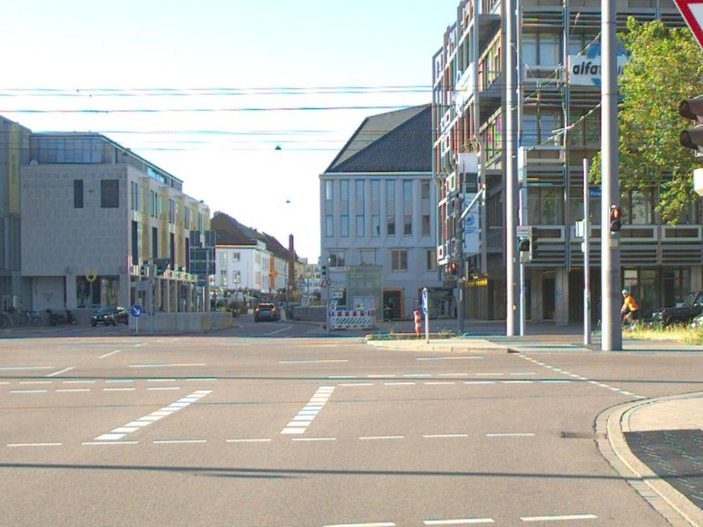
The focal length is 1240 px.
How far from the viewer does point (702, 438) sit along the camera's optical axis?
41.8ft

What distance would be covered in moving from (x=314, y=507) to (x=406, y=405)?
7.98 metres

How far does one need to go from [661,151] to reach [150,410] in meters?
46.2

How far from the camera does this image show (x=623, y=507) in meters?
8.69

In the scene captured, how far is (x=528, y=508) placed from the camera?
8797 mm

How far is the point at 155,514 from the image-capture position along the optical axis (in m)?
8.64

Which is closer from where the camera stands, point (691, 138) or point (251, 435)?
point (251, 435)

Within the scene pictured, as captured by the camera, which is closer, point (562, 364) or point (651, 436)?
point (651, 436)

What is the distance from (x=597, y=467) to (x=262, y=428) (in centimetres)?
452

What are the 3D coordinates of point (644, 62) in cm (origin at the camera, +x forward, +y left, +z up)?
(5761, -1380, 903)

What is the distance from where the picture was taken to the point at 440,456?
11501 millimetres

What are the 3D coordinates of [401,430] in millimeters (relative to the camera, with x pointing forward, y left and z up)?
(13617, -548, -1753)

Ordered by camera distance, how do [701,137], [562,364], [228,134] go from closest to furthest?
[562,364] < [228,134] < [701,137]

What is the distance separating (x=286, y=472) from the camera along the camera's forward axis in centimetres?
1073

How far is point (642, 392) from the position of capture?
18728mm

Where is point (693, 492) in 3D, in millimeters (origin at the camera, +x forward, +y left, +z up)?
(9380, -2642, -1685)

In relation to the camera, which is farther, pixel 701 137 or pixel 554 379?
pixel 701 137

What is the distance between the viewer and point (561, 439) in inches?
504

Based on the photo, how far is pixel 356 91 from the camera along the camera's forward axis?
3448 cm

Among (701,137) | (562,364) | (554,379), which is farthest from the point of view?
(701,137)

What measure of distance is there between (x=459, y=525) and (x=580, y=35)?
6134 centimetres

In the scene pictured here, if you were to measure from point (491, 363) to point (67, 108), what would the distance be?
17.3 m

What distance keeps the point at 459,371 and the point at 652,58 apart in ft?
119
